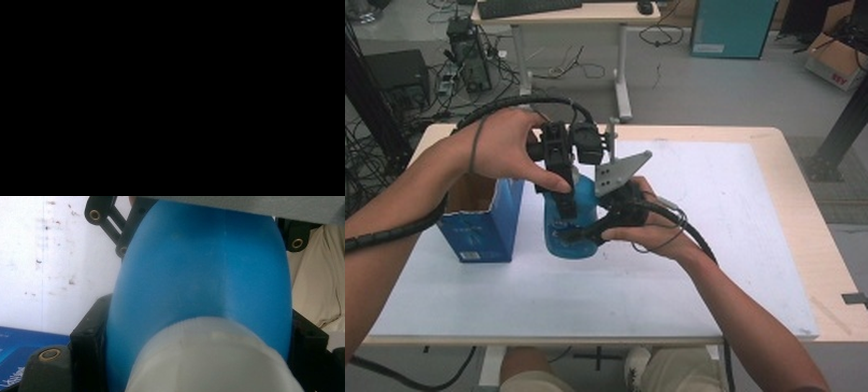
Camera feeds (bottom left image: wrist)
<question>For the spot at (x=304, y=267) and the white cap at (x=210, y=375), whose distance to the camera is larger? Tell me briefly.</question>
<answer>the spot at (x=304, y=267)</answer>
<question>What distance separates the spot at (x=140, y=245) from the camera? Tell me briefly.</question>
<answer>7.6 centimeters from the camera.</answer>
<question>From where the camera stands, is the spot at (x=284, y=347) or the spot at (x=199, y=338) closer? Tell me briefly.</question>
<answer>The spot at (x=199, y=338), it seems.</answer>
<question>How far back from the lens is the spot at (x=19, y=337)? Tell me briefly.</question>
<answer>30.9 centimeters from the camera.</answer>
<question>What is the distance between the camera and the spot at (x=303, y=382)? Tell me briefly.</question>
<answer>Roughly 7.8 centimeters from the viewpoint.</answer>
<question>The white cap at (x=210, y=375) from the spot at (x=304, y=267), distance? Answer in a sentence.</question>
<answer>My estimate is 32.4 centimeters.</answer>
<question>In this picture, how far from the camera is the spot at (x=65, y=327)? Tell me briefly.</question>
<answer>32.7 centimeters from the camera.</answer>
